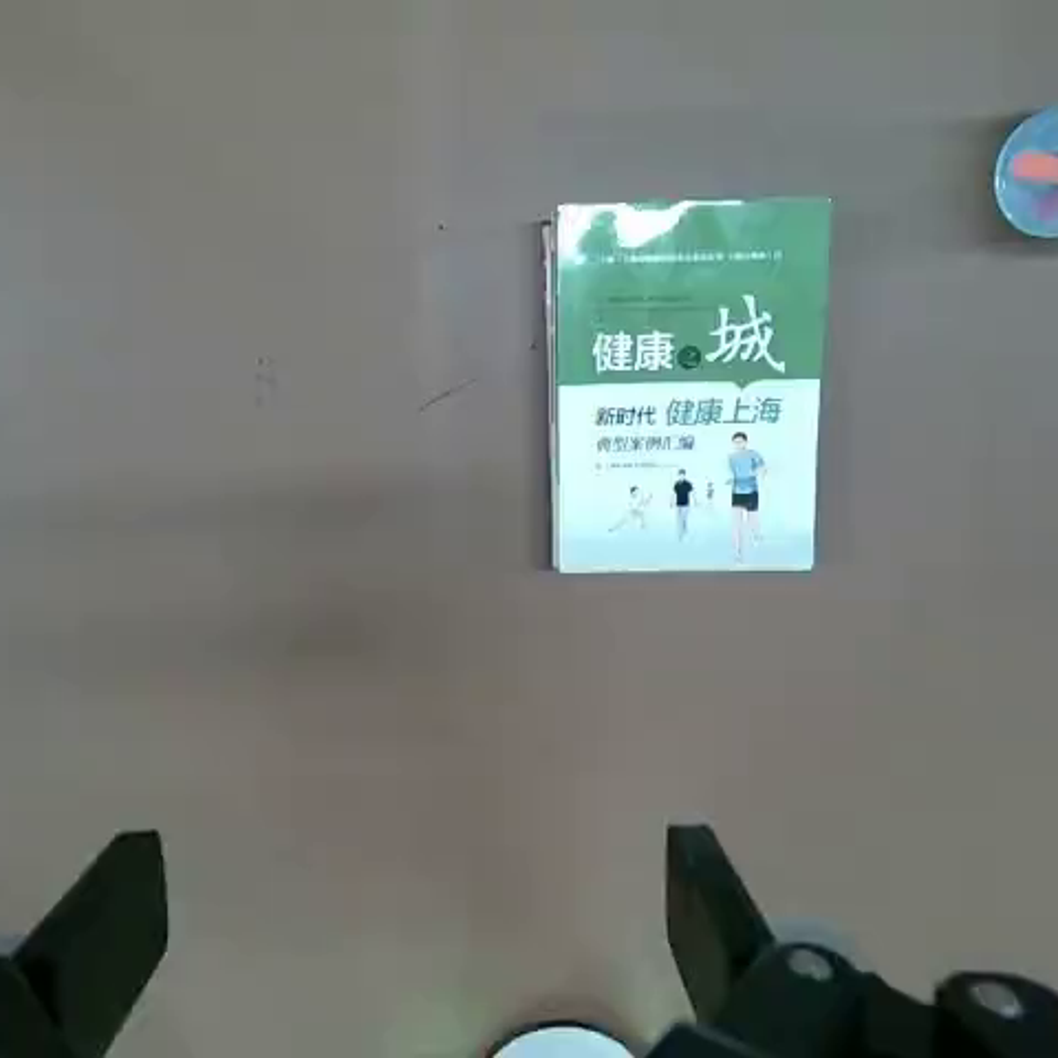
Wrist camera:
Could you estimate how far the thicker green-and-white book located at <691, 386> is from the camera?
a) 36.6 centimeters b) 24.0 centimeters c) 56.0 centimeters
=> c
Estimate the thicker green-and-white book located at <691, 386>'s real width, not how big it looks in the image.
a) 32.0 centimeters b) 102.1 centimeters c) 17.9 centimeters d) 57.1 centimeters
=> c
